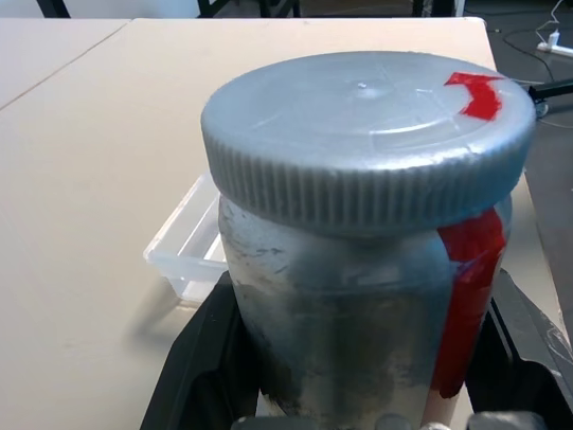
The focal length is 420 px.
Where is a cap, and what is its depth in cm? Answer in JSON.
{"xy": [370, 143], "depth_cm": 6.4}
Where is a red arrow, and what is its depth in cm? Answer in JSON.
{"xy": [485, 104], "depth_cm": 7.4}
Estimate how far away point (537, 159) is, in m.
1.505
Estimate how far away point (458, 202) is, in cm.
6.5
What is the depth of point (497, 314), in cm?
9.6
